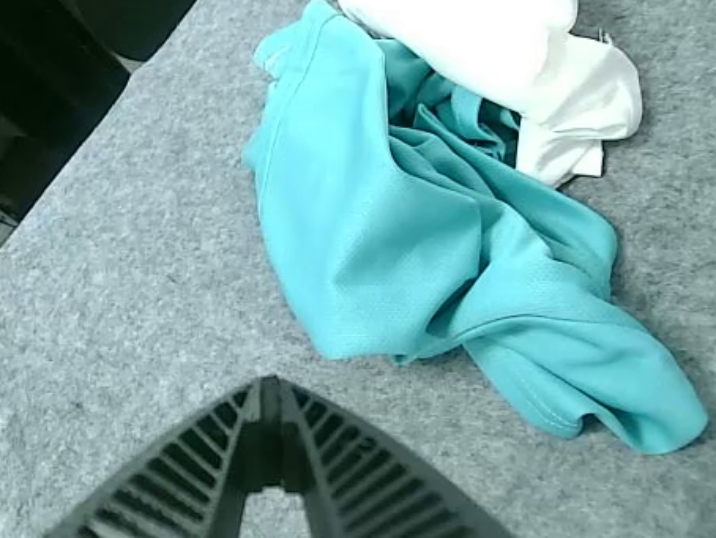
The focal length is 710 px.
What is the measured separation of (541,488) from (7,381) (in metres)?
0.29

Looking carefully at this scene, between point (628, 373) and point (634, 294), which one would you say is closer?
point (628, 373)

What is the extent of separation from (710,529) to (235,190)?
0.27 m

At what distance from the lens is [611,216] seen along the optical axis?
11.20 inches

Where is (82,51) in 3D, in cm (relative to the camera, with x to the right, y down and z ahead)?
(-39.2, -31.0, 100.3)

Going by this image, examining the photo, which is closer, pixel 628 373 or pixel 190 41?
pixel 628 373

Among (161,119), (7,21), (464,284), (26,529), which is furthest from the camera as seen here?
(7,21)

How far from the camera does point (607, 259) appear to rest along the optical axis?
267 millimetres

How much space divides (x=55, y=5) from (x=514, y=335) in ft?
3.05

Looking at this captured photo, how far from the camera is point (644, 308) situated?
0.26 meters

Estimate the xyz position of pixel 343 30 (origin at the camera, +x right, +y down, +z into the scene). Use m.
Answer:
(-0.007, -0.106, 0.320)

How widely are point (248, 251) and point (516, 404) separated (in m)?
0.16

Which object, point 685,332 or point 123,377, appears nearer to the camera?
point 685,332

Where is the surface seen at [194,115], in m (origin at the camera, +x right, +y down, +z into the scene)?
(-0.100, -0.094, 0.432)

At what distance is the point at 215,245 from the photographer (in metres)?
0.37

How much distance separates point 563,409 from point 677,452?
1.44 inches

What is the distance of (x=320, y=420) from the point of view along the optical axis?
122 millimetres

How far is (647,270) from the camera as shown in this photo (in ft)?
0.88

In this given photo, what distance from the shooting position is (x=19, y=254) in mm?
436

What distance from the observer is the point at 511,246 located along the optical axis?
0.820ft

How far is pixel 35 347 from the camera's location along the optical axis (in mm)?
385

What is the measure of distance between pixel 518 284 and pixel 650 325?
0.06 meters

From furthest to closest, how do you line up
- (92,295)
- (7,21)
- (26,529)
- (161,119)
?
(7,21) > (161,119) > (92,295) > (26,529)
